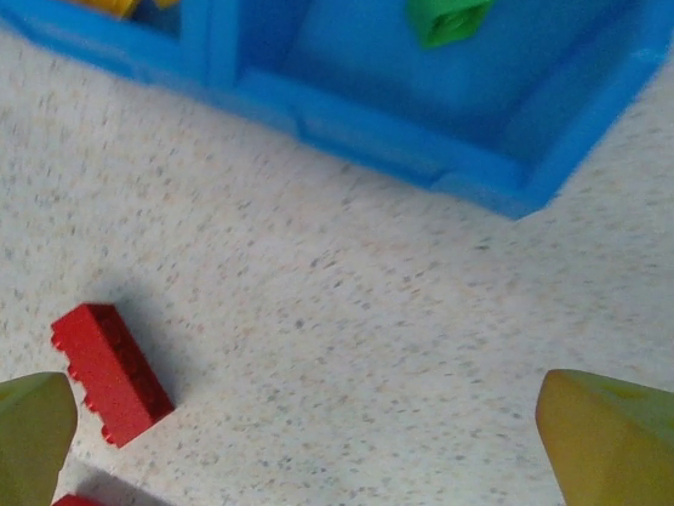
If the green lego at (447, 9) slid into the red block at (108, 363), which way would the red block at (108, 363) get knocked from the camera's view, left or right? Left.
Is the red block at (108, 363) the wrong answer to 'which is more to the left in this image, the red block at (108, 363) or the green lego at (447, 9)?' No.
